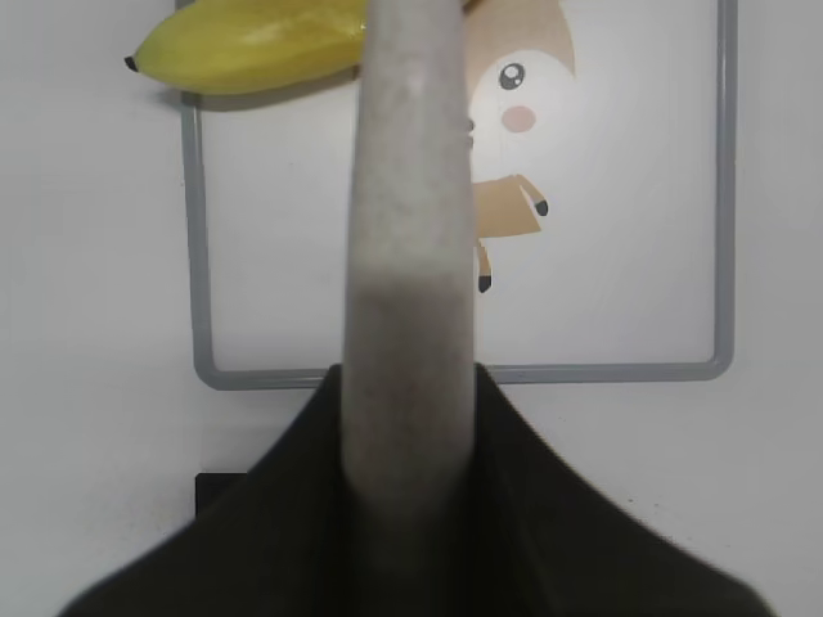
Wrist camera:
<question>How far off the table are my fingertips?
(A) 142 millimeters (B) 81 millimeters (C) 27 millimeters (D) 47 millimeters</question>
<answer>A</answer>
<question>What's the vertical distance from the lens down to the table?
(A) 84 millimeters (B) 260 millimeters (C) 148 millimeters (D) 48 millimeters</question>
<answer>B</answer>
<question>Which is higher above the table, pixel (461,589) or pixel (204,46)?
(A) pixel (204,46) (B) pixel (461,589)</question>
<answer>B</answer>
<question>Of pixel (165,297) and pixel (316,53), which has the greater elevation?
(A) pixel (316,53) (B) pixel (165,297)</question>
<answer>A</answer>
